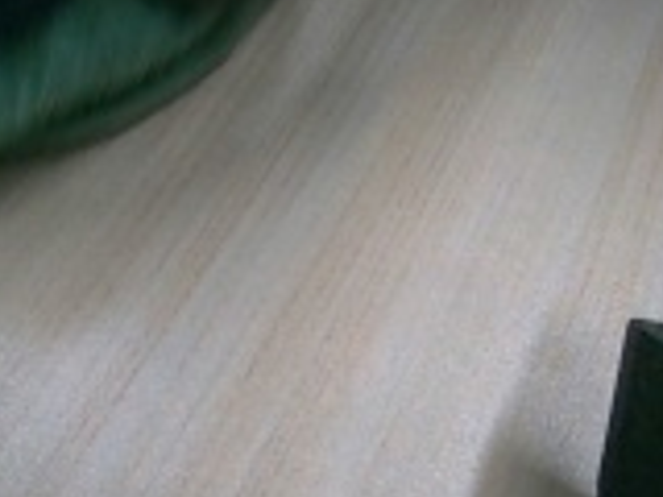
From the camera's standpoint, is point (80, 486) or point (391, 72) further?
point (391, 72)

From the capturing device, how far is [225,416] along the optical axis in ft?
0.344

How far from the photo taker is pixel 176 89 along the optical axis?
0.127m

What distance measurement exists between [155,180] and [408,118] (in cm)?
3.8

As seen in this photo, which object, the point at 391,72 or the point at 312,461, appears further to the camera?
the point at 391,72

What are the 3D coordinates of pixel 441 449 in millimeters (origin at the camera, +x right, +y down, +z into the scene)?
(12, 24, 107)

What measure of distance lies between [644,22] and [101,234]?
0.091 meters

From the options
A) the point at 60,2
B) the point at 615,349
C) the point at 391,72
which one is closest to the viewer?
the point at 60,2

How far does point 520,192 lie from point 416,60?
2.7cm

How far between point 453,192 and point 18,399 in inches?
2.53

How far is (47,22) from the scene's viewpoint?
0.312ft

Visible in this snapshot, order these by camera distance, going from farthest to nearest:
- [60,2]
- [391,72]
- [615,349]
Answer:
[391,72], [615,349], [60,2]

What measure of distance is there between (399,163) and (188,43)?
3.5 cm

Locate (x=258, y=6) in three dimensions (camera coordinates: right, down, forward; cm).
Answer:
(-1.2, -3.7, 14.0)

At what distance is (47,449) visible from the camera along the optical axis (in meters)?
0.099

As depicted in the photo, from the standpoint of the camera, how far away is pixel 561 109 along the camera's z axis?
13.9cm

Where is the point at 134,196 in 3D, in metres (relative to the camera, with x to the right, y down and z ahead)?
(-0.027, -0.007, 0.120)

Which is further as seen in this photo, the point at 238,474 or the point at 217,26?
the point at 217,26

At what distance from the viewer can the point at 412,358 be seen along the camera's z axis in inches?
4.45

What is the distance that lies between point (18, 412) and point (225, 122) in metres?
0.051

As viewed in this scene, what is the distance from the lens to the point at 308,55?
0.453ft

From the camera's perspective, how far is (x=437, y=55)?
142 millimetres

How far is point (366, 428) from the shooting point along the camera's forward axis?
10.7cm
